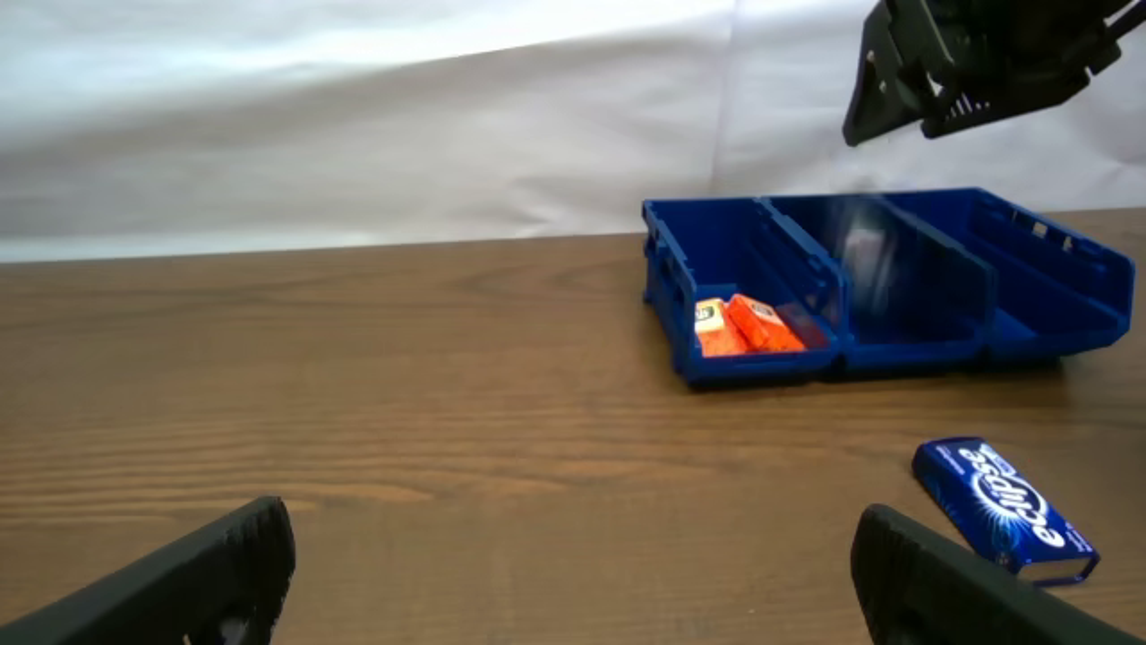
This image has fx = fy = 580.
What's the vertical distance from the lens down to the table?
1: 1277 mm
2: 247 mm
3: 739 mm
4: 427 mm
2
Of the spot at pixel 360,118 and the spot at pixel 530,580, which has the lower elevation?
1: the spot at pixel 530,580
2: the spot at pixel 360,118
1
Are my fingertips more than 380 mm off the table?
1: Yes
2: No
2
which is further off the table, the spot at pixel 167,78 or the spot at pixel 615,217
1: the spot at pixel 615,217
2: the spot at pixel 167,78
2
